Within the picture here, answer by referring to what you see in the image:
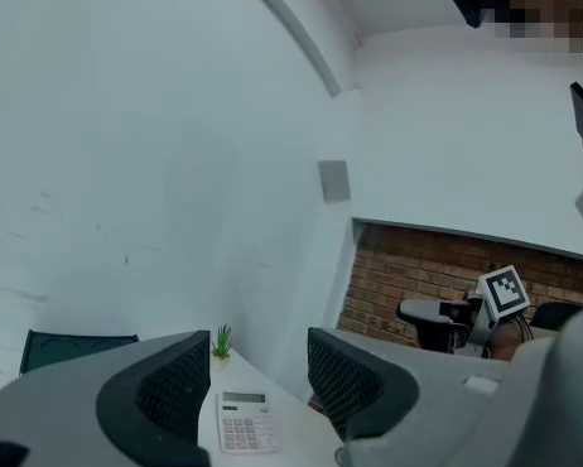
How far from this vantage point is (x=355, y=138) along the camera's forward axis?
0.996 meters

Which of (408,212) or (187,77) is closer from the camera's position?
(187,77)

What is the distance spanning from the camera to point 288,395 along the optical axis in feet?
1.466

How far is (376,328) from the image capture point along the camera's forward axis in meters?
0.987

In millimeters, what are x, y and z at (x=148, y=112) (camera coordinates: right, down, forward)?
(-327, -288, 324)

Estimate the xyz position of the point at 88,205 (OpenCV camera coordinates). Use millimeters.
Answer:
(-408, -59, 257)

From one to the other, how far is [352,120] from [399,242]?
733 millimetres

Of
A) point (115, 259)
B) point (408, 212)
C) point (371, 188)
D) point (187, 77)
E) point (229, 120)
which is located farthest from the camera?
point (371, 188)

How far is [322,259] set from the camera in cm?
102.9

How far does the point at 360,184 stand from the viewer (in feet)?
3.501

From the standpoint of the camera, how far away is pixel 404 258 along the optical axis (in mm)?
1013

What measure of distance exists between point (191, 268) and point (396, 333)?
107.0 cm

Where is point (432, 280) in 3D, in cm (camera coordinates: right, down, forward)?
(75.9, 25.0, 91.0)

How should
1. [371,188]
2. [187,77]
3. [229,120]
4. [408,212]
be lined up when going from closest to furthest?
[187,77] → [229,120] → [408,212] → [371,188]

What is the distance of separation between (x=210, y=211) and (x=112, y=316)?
0.377 metres

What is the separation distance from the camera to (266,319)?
2.650 ft

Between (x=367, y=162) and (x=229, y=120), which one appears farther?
(x=367, y=162)

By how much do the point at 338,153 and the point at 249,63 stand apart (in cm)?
60.0

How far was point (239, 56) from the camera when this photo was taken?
495 mm

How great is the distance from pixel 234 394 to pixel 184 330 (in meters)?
0.235

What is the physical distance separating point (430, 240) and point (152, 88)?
4.381 feet

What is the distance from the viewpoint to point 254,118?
598mm

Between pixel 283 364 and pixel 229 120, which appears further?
pixel 283 364
